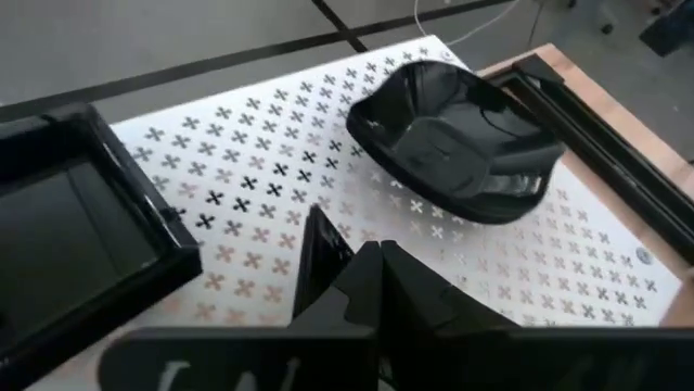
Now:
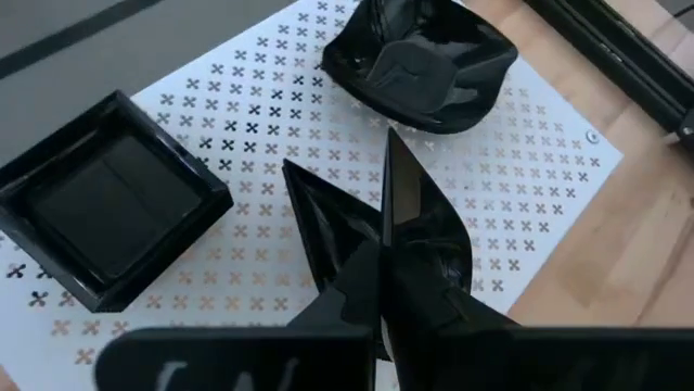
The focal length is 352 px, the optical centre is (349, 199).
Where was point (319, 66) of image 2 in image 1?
[339, 130]
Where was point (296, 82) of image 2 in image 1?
[311, 141]
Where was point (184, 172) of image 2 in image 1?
[148, 220]
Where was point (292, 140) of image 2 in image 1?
[295, 205]
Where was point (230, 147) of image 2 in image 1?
[217, 201]
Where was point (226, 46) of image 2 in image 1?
[239, 92]
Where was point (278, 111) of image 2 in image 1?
[284, 169]
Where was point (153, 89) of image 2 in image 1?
[141, 121]
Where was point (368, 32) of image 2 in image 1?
[400, 98]
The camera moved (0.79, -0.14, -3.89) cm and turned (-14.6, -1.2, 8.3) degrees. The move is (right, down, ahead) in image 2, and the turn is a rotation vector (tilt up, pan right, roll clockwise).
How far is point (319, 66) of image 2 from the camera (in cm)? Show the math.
In image 1: (339, 130)
Lens distortion: small
Without the rotation = (339, 130) rotated by (14.6, 1.2, -8.3) degrees = (328, 32)
Shift in y = 32 - 66 = -34 px
Pixels from centre = 32 - 199 = -167 px
Depth = (focal length * move down - pixels from centre * move ahead) / shift = (352 * (-0.14) - (-167) * (-3.89)) / (-34) = (-49.28 - 649.63) / (-34) = -698.91 / (-34) = 20.6 cm
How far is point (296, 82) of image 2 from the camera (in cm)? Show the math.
In image 1: (311, 141)
Lens distortion: small
Without the rotation = (311, 141) rotated by (14.6, 1.2, -8.3) degrees = (300, 49)
Shift in y = 49 - 82 = -33 px
Pixels from centre = 49 - 199 = -150 px
Depth = (focal length * move down - pixels from centre * move ahead) / shift = (352 * (-0.14) - (-150) * (-3.89)) / (-33) = (-49.28 - 583.5) / (-33) = -632.78 / (-33) = 19.2 cm
